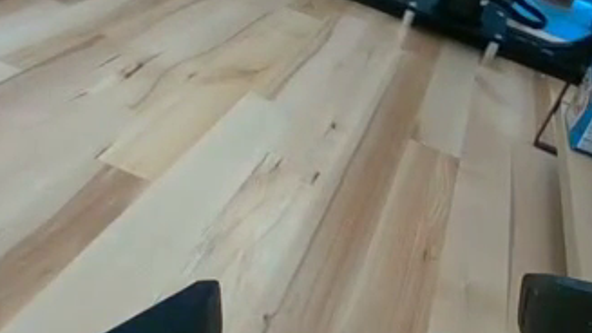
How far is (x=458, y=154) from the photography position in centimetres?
47.6

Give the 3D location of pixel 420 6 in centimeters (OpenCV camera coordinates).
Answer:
(15.4, -19.5, 72.4)

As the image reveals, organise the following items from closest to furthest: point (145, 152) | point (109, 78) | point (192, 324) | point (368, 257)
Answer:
point (192, 324), point (368, 257), point (145, 152), point (109, 78)

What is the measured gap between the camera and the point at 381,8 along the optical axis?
743 millimetres

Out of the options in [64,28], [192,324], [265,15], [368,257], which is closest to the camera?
[192,324]

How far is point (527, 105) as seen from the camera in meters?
0.608

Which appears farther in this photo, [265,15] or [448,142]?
[265,15]

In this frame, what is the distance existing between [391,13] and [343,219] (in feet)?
1.450

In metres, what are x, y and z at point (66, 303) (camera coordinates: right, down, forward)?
(-0.105, 0.063, 0.267)

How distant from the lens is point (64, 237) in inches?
11.83

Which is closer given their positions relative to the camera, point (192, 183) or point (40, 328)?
point (40, 328)

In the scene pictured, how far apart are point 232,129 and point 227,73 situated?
0.285ft

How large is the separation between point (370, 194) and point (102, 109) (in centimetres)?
19.1

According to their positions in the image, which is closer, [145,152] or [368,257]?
[368,257]

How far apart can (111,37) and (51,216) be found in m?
0.227

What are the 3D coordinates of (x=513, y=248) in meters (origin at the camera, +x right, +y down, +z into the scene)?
(0.146, 0.055, 0.385)

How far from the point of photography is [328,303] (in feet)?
1.004

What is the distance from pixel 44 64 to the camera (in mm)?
435

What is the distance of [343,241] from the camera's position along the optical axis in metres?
0.351

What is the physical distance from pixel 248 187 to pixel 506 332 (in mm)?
176

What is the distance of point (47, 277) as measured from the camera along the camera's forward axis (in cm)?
27.7

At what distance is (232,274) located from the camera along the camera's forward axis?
1.005ft

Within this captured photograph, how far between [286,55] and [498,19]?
0.315m
